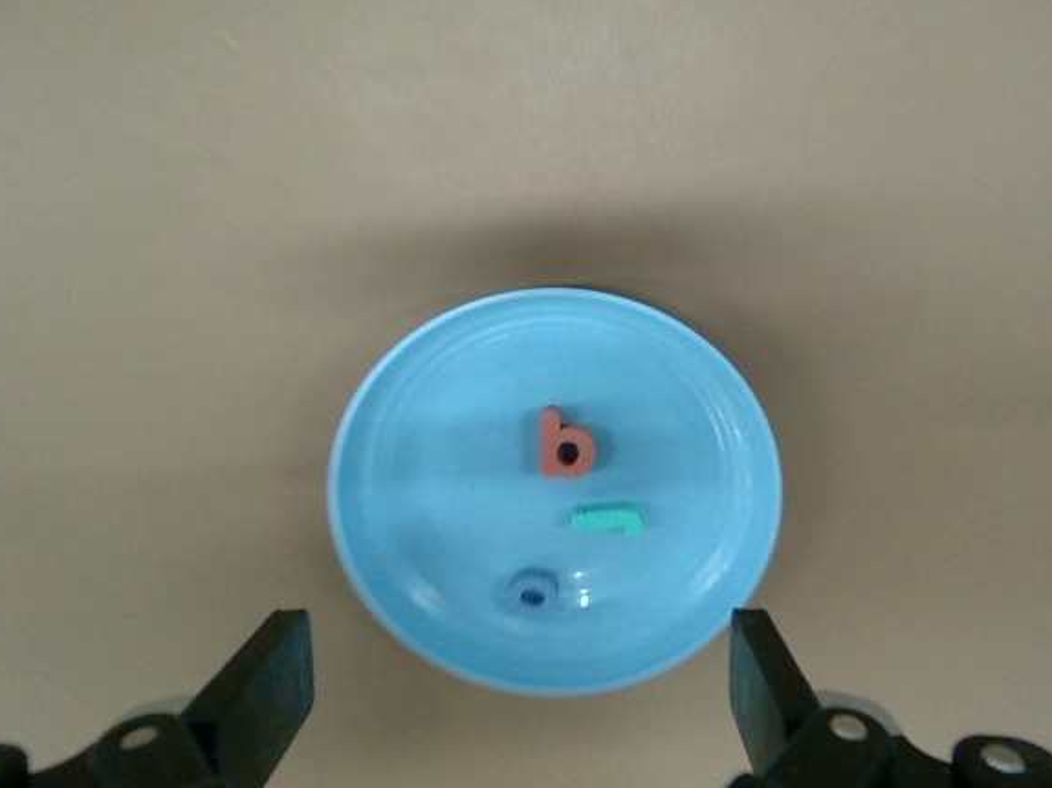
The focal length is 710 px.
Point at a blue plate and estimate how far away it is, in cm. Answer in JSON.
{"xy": [532, 581], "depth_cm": 33.7}
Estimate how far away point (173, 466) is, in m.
0.332
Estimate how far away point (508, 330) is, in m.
0.306
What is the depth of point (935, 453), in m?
0.335
